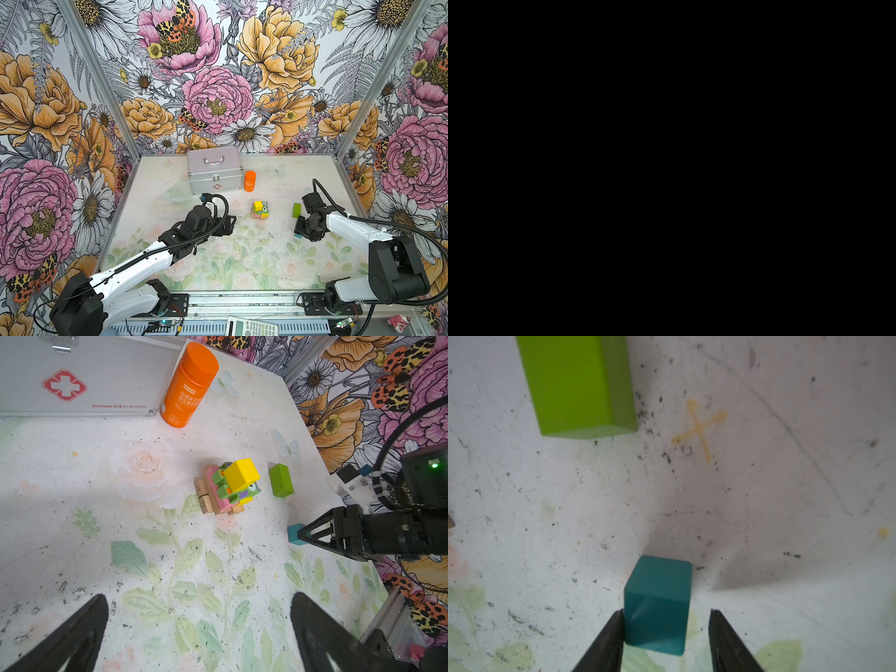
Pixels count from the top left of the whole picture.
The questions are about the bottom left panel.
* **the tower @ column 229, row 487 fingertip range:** 180 mm.
